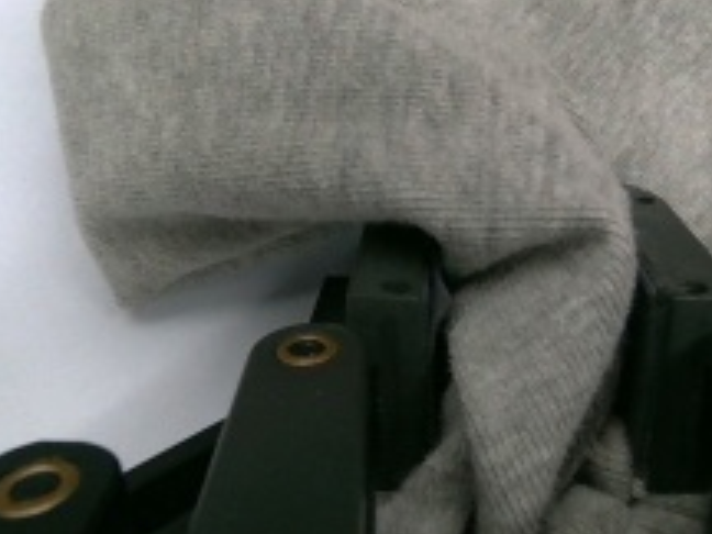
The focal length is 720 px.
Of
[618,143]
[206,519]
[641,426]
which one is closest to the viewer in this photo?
[206,519]

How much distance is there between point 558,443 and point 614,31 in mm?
60

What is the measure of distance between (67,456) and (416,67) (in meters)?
0.05

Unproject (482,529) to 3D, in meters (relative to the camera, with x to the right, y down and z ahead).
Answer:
(0.013, 0.028, 0.075)

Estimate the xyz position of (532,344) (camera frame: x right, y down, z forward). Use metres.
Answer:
(0.019, 0.008, 0.075)

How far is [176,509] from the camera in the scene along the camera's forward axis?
70mm

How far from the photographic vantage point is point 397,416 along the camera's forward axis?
0.08 metres

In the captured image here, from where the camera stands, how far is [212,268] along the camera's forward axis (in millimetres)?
99

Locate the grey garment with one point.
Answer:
(505, 47)

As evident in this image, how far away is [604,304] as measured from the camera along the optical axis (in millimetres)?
73

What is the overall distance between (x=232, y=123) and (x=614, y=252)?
0.145 feet

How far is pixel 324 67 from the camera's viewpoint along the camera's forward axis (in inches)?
3.09

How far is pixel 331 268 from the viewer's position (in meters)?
0.10

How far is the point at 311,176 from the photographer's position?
0.08 meters

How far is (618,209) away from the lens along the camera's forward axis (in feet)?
0.25

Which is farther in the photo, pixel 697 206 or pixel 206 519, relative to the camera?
pixel 697 206

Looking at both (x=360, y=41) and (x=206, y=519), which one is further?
(x=360, y=41)
